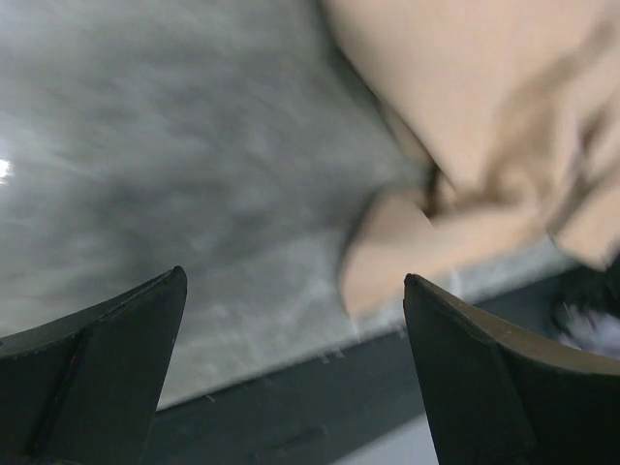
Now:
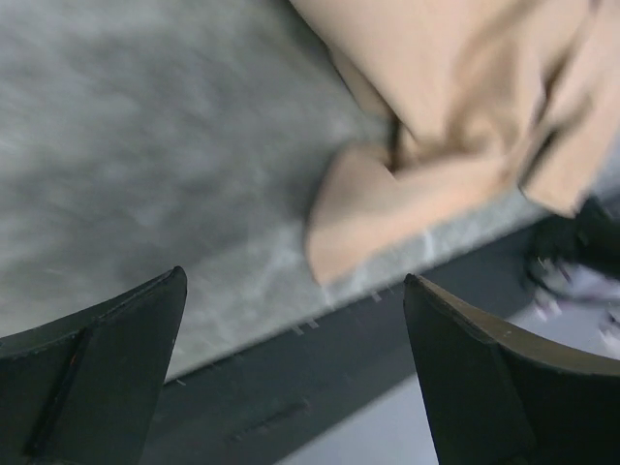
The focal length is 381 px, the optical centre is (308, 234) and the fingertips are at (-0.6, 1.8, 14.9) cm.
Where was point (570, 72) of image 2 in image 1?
[607, 133]
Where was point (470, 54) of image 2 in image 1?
[510, 112]
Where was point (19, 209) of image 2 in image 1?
[91, 230]
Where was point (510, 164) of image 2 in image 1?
[542, 214]
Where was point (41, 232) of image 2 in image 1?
[107, 251]
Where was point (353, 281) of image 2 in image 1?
[381, 315]
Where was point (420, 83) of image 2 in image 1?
[462, 138]
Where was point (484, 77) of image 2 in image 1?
[523, 134]
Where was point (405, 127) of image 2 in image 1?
[443, 174]
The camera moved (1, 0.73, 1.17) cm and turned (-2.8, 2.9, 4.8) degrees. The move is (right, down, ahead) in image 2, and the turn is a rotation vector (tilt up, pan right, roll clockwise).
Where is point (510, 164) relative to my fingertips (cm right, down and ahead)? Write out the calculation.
Same point in image 1: (542, 214)
Lens distortion: small
Corrected for the turn = (542, 214) rotated by (2.8, -2.9, -4.8) degrees = (514, 178)
Shift in y = 178 - 164 = 14 px
Pixels from centre = 178 - 234 = -56 px
Depth = (focal length · move down - pixels from centre · move ahead) / shift = (381 · 0.73 - (-56) · 1.17) / 14 = (278.13 - (-65.52)) / 14 = 343.65 / 14 = 24.5 cm
Right of the camera ≈ 13.1 cm
Down from the camera ≈ -4.6 cm
Offset = (right, down, depth) - fingertips = (13.1, -4.6, 24.5) - (-0.6, 1.8, 14.9) = (13.7, -6.4, 9.6) cm
If I closed now, would that point be between the fingertips? no
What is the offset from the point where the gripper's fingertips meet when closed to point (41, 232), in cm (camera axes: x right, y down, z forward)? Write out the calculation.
Same point in image 1: (107, 251)
Lens distortion: small
Corrected for the turn = (107, 251) rotated by (2.8, -2.9, -4.8) degrees = (84, 251)
Shift in x = 84 - 41 = 43 px
Pixels from centre = 84 - 308 = -224 px
Depth = (focal length · move right - pixels from centre · move ahead) / shift = (381 · 1 - (-224) · 1.17) / 43 = (381 - (-262.08)) / 43 = 643.08 / 43 = 15.0 cm
Right of the camera ≈ -10.7 cm
Down from the camera ≈ -0.1 cm
Offset = (right, down, depth) - fingertips = (-10.7, -0.1, 15.0) - (-0.6, 1.8, 14.9) = (-10.1, -1.9, 0.1) cm
If I closed now, would that point be between the fingertips? no
